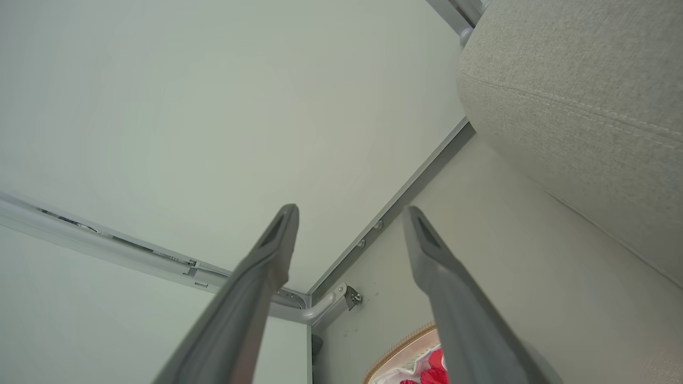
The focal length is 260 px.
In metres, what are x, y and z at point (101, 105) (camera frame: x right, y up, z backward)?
(-0.539, 0.195, -0.560)

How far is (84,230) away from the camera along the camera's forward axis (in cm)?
67.4

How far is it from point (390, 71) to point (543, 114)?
443mm

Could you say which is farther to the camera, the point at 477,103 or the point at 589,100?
the point at 477,103

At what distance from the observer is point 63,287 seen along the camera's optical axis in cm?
55.1

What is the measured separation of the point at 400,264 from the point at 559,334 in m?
0.40

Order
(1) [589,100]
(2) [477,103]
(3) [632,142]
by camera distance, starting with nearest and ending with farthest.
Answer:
1. (3) [632,142]
2. (1) [589,100]
3. (2) [477,103]

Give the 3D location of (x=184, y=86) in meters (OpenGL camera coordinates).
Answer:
(-0.351, 0.237, -0.573)

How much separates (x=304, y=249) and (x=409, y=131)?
50.2 centimetres

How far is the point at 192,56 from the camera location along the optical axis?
1.794ft

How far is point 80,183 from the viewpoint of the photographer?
25.49 inches

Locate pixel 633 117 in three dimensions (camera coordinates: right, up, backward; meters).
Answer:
(0.195, 0.050, -0.164)

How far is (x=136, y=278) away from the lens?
662 mm

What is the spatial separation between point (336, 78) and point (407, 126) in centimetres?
22.4

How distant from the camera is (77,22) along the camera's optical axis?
47.3 centimetres

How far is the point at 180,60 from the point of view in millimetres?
546

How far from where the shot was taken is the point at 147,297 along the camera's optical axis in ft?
2.12

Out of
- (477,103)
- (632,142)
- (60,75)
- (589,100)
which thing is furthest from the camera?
(60,75)

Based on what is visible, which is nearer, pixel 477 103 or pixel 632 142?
pixel 632 142

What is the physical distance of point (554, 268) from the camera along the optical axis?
0.44 m

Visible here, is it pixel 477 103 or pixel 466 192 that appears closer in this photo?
pixel 477 103

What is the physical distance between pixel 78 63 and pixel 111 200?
0.35 meters
